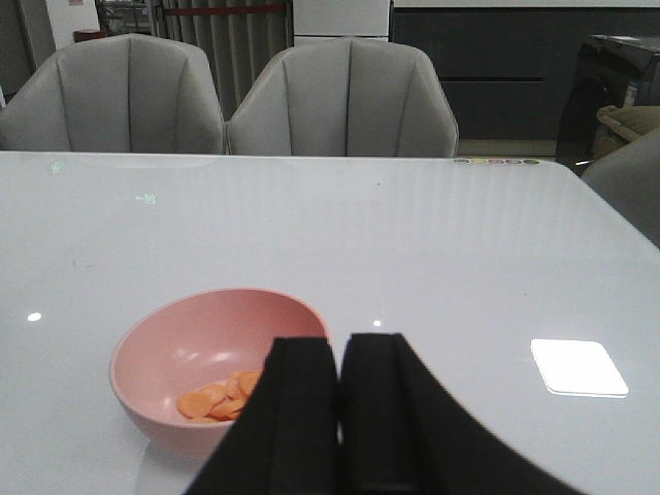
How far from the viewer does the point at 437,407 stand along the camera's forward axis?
0.282 feet

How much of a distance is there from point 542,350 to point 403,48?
85.6 cm

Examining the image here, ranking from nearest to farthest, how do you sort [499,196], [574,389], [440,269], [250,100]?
1. [574,389]
2. [440,269]
3. [499,196]
4. [250,100]

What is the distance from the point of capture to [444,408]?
0.281ft

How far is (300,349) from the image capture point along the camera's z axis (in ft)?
0.358

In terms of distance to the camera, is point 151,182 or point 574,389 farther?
point 151,182

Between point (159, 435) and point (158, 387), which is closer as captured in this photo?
point (159, 435)

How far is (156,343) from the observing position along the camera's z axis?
0.349 m

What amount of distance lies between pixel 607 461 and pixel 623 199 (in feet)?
1.695

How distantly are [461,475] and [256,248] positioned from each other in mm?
507

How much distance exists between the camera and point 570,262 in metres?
0.536

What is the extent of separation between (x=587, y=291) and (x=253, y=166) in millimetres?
527

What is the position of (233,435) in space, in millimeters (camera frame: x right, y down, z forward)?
(-15, 32, 82)

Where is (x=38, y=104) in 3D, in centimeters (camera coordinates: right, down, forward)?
(-62.5, -28.4, 111.0)

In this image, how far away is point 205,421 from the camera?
325 millimetres

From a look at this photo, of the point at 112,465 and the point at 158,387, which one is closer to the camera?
the point at 112,465

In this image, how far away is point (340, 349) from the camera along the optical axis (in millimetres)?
404

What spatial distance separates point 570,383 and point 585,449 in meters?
0.062

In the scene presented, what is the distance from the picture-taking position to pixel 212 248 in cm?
56.7

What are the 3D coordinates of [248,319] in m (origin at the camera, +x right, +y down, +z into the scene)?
(-0.059, 0.062, 0.378)

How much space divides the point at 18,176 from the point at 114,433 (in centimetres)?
60.9

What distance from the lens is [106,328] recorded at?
432 millimetres

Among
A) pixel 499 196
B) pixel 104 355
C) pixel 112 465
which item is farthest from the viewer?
pixel 499 196
